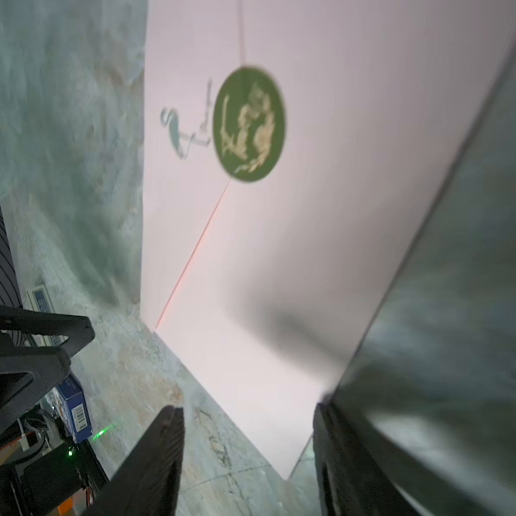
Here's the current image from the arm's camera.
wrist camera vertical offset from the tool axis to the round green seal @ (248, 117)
Around 8.3 cm up, I think.

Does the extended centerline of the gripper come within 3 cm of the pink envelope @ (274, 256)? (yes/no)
no

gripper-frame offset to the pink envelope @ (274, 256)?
Move the gripper 0.9 cm right, 4.5 cm up and 2.1 cm forward.

